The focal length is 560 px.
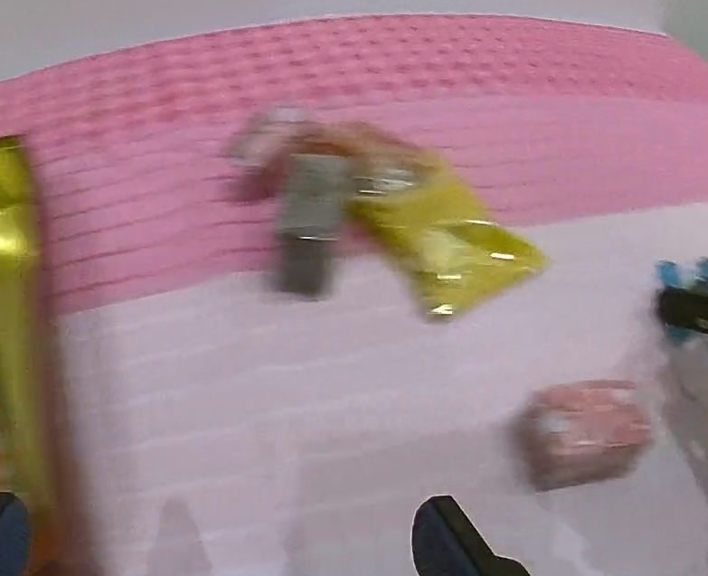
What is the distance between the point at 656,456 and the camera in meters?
0.214

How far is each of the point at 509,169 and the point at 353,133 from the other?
10.5 cm

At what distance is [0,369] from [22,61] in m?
0.325

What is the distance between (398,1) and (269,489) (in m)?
0.464

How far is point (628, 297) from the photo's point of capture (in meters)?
0.273

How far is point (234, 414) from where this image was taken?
8.19 inches

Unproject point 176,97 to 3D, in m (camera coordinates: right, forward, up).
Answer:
(-0.118, 0.364, 0.138)

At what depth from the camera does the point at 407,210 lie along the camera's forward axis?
0.267m

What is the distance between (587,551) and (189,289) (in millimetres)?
205

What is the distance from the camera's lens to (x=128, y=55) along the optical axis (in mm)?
413

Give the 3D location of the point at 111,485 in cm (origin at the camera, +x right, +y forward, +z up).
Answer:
(-8.8, 18.2, -7.3)

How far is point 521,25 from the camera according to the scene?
51.2cm

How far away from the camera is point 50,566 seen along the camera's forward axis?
12.0cm

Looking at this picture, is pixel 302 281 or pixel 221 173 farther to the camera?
pixel 221 173

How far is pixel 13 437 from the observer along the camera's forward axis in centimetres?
18.7

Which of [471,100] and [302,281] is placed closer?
[302,281]

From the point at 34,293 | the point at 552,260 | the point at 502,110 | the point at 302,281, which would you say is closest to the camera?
the point at 34,293

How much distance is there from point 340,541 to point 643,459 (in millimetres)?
138

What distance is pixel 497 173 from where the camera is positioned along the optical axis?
1.078ft

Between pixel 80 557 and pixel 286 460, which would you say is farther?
pixel 286 460

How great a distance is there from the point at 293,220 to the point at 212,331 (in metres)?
0.059

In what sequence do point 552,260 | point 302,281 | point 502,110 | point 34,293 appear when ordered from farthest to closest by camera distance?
point 502,110
point 552,260
point 302,281
point 34,293

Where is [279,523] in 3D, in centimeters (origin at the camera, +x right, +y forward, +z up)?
(-2.4, 18.1, -8.2)
